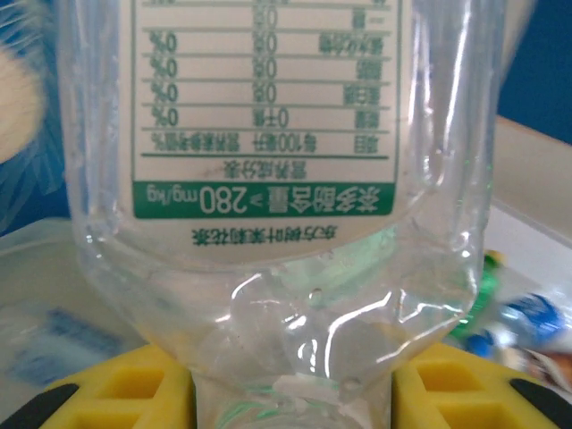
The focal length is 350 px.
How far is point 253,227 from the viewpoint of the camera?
6.2cm

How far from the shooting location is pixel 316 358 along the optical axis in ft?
0.21

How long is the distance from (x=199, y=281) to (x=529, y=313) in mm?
534

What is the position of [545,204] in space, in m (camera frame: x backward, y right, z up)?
(-0.660, 0.492, 0.019)

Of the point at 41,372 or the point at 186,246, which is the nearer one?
the point at 186,246

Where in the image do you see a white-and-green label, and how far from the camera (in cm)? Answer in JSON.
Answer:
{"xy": [269, 179], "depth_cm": 6.0}

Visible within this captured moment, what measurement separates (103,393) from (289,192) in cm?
4.8

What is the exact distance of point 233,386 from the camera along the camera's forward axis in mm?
65

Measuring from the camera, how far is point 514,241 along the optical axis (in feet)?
2.00

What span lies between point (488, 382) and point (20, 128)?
516 millimetres

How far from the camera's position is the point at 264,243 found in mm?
63

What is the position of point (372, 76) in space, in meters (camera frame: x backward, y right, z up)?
(-0.060, 0.015, 0.024)

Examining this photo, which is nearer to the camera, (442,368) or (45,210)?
(442,368)

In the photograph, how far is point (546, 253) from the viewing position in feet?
1.93

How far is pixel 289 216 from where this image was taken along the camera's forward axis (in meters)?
0.06

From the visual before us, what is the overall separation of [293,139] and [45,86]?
0.47m

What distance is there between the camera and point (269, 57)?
58 millimetres

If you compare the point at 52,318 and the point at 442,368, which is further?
the point at 52,318
